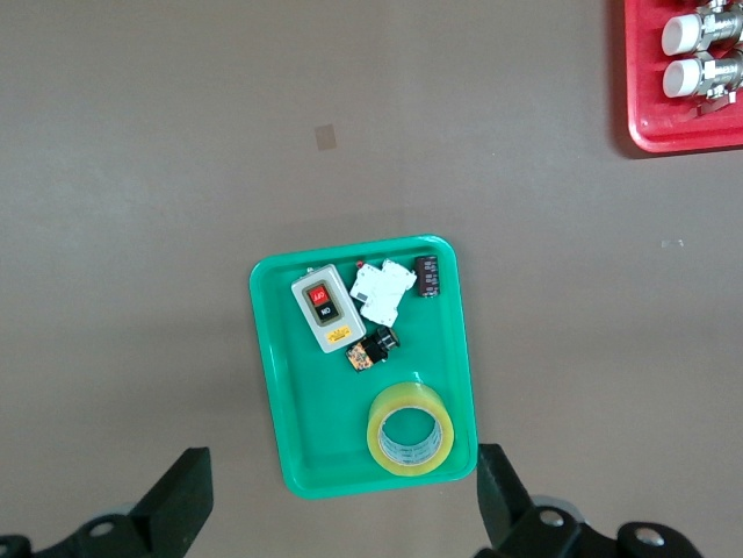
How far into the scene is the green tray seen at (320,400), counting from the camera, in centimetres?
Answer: Approximately 61.4 cm
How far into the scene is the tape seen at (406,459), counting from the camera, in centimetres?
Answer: Approximately 58.7 cm
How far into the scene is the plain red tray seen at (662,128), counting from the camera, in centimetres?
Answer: Approximately 56.1 cm
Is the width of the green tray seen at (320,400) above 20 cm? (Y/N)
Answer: Y
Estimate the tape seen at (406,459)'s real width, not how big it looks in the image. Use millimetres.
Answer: Approximately 108 mm
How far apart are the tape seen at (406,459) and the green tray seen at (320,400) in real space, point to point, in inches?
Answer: Approximately 5.4 in
